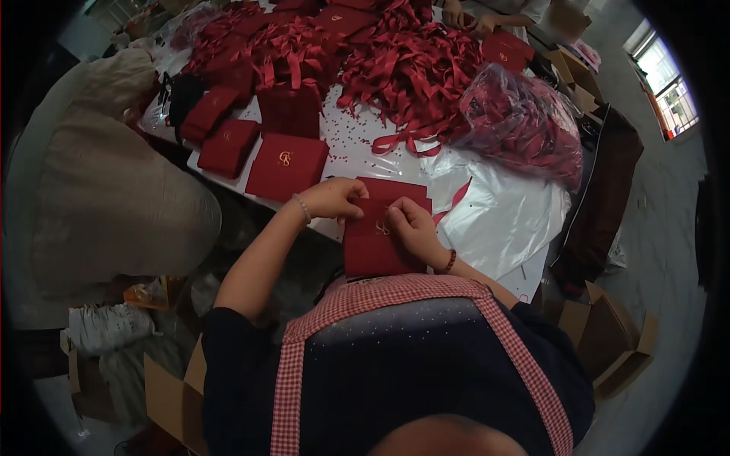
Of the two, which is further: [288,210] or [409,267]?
[409,267]

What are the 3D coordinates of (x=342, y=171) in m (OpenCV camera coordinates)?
(-0.033, -0.132, 0.494)

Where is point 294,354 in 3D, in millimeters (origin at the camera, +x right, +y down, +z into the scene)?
(-60, 114, 191)

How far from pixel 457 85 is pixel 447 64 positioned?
8.4cm

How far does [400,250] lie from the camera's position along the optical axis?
1.356 ft

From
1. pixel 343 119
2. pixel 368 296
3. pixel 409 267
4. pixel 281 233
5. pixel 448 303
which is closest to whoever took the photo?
pixel 448 303

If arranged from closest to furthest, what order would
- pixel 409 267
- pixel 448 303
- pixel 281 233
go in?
pixel 448 303, pixel 281 233, pixel 409 267

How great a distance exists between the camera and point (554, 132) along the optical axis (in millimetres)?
353

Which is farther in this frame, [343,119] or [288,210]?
[343,119]

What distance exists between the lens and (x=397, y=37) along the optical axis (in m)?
0.43

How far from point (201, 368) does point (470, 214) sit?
5.615 feet

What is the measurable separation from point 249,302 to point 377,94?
1.672 ft

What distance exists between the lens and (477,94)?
1.281 feet

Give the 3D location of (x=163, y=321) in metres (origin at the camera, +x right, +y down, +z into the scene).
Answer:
(-1.703, 0.781, 1.392)

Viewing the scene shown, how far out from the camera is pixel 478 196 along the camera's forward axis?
17.59 inches

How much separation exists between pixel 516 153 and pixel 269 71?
573 mm

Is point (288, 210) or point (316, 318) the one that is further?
point (288, 210)

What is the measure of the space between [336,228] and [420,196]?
184mm

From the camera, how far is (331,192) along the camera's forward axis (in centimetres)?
33.9

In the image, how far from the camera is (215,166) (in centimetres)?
48.5

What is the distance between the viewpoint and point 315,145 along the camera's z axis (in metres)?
0.44

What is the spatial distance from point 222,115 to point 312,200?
41.7cm

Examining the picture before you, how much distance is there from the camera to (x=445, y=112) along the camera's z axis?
45.1 centimetres
